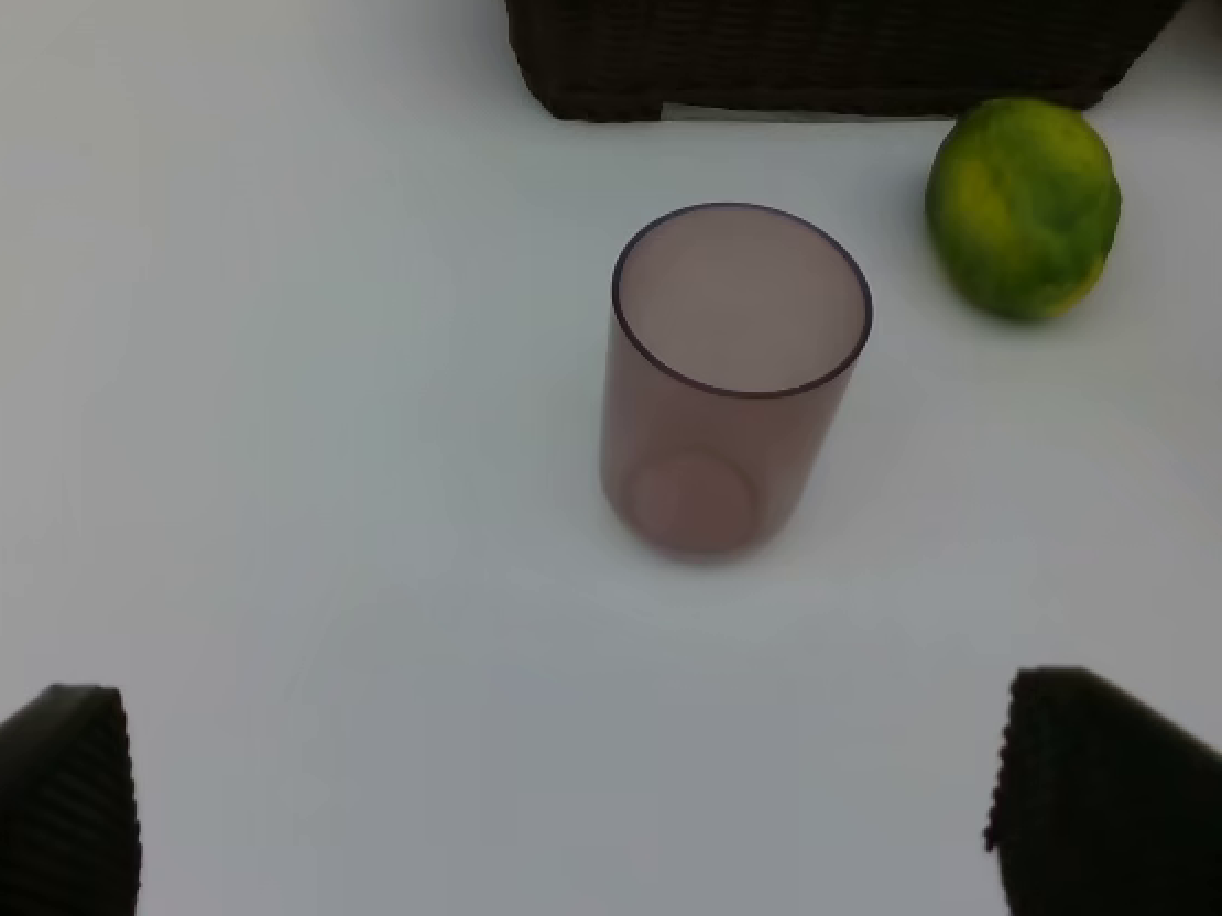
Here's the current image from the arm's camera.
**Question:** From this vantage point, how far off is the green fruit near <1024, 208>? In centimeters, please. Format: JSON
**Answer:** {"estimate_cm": 43.0}

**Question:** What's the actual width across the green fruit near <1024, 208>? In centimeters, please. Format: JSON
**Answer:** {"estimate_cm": 6.4}

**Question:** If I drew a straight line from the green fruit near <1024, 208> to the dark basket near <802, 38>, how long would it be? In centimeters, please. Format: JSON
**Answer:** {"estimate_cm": 10.7}

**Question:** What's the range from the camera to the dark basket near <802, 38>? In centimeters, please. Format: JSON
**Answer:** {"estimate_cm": 48.7}

